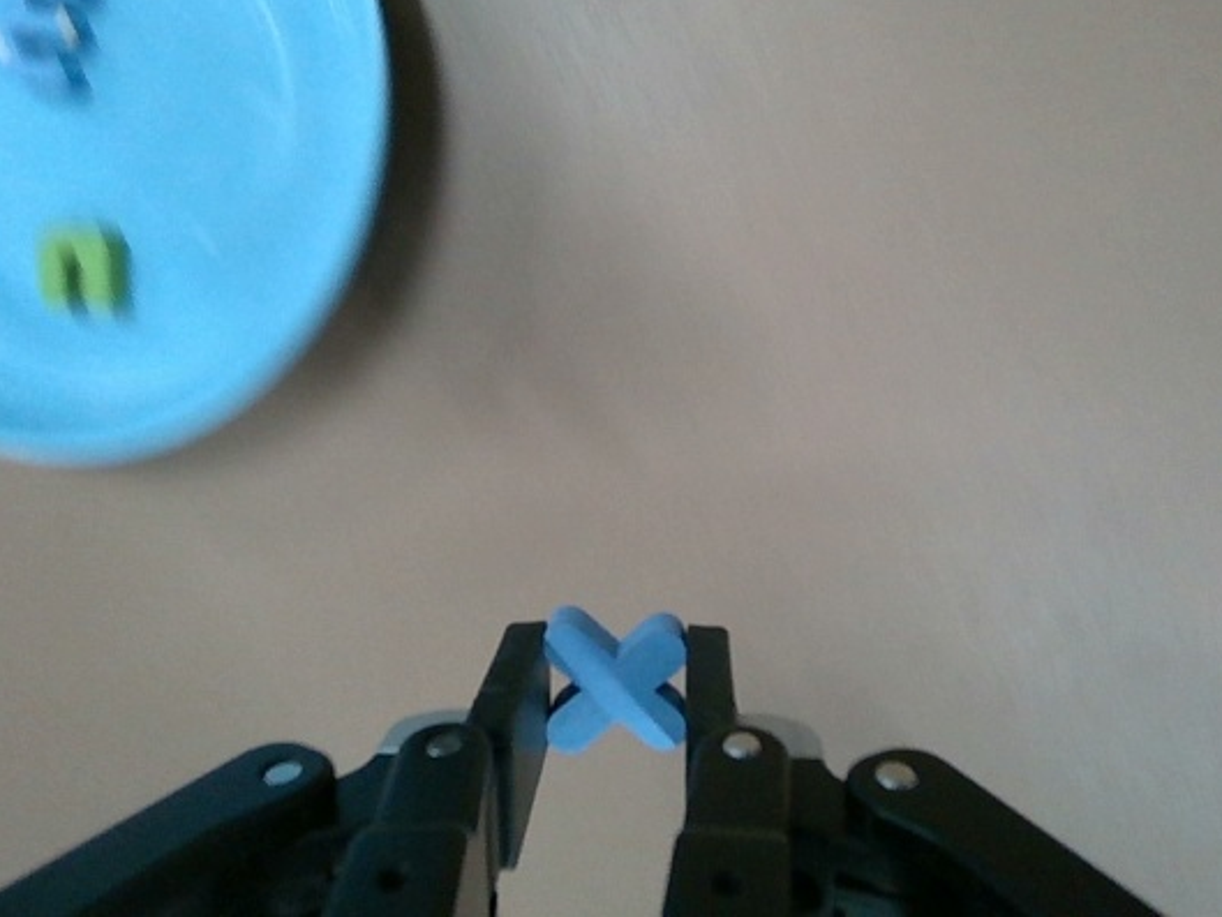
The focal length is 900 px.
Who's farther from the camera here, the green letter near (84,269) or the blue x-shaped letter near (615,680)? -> The green letter lies farther out.
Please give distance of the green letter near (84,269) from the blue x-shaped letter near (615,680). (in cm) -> About 21.4 cm, straight-line.
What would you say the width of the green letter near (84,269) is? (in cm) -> I'd estimate 2.6 cm.
